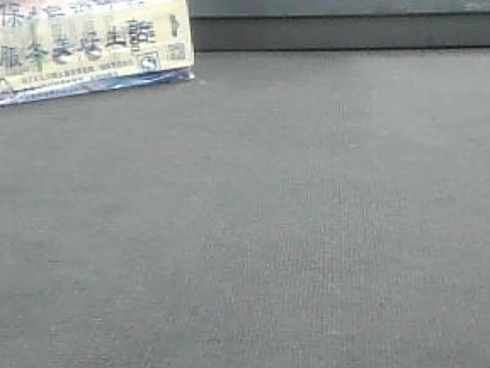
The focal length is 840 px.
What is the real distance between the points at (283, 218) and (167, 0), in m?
0.439
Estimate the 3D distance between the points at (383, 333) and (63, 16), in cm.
59.3
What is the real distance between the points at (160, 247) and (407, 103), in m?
0.378
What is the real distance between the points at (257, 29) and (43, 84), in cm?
30.6
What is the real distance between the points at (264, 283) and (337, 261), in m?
0.049
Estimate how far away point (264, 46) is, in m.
1.040
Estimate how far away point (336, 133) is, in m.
0.707
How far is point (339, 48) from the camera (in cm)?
103.6
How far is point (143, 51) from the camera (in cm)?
86.5
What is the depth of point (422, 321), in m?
0.400
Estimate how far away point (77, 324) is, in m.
0.397
